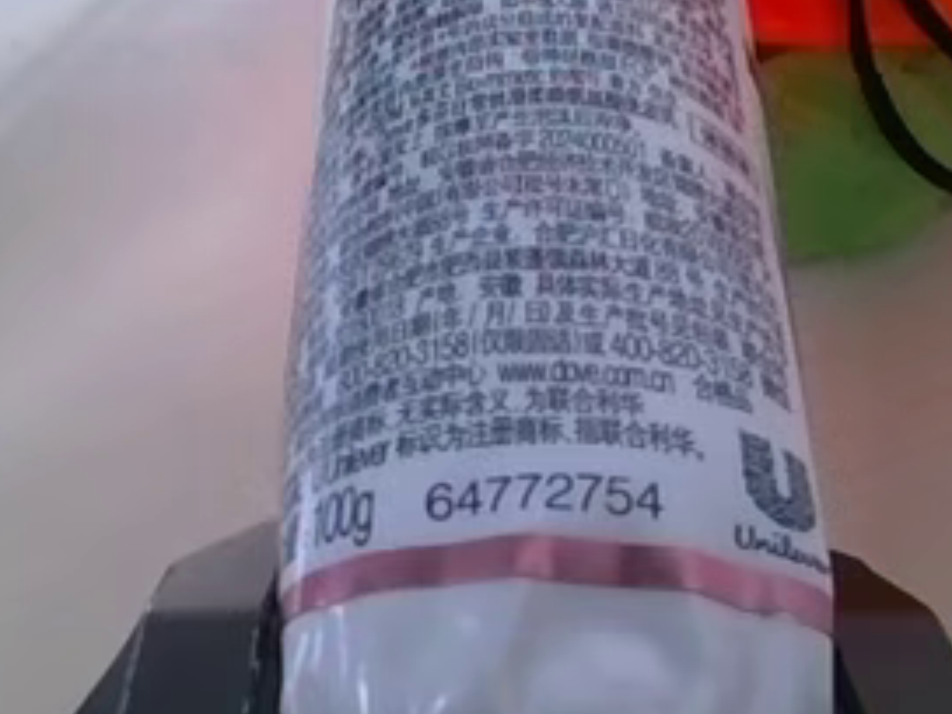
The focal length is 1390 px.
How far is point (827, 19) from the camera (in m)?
0.173
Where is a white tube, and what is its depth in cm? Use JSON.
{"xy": [554, 586], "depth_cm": 6.3}
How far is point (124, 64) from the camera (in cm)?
28.2
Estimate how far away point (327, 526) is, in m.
0.070
